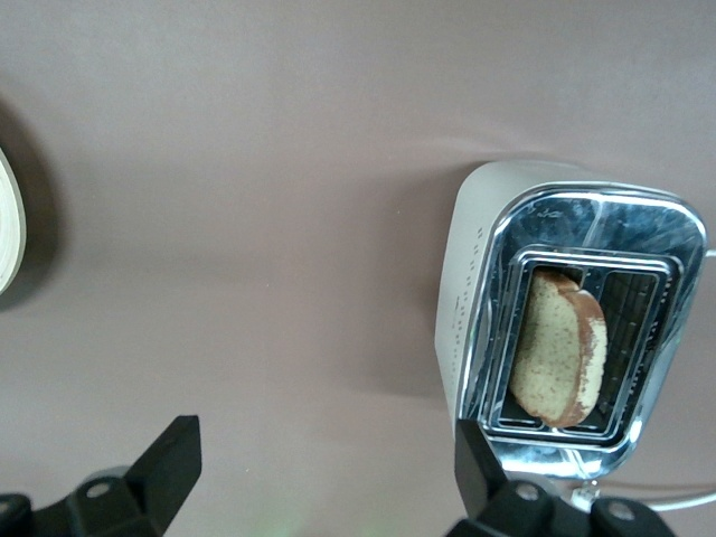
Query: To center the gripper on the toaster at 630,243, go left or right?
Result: Right.
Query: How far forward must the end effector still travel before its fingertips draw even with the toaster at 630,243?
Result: About 13.4 cm.
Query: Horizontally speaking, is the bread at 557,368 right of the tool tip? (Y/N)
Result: Y.
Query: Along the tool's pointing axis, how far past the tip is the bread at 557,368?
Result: About 12.9 cm.
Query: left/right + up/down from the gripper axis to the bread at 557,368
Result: 14.7 cm right, 2.3 cm down.
